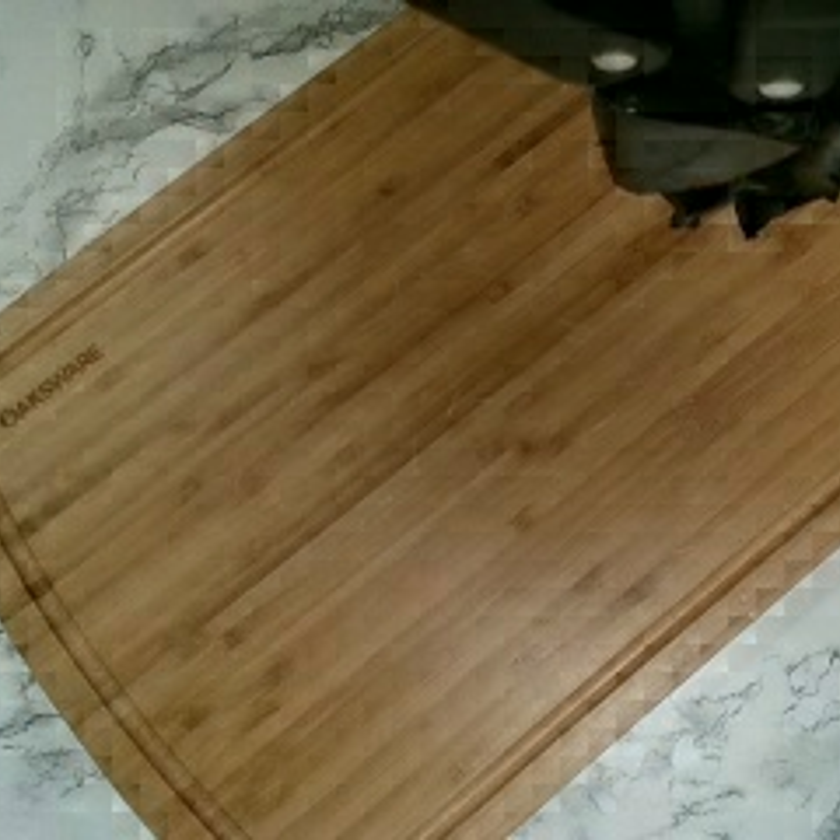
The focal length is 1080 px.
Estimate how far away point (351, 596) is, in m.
0.428
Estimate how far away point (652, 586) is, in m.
0.426
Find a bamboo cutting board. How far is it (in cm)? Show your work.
Location: (477, 474)
Edge pixels: (263, 116), (690, 675)
Apparent span = √((690 - 263)² + (675 - 116)²) = 703 px
Real span ≈ 29.7 cm
Distance = focal length · real span / apparent span = 1080 · 29.7 / 703 = 45.6 cm
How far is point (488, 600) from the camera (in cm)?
42.6
